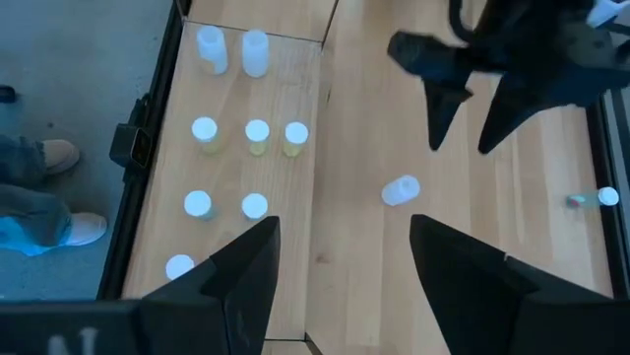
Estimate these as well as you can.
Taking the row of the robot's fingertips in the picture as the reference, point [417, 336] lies below it.
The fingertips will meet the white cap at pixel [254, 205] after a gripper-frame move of 7.3 centimeters left, 9.1 centimeters down and 20.8 centimeters forward.
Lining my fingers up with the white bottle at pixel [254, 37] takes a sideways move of 8.3 centimeters left.
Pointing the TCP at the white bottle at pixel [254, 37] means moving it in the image up.
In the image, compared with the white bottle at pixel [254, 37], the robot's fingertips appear lower.
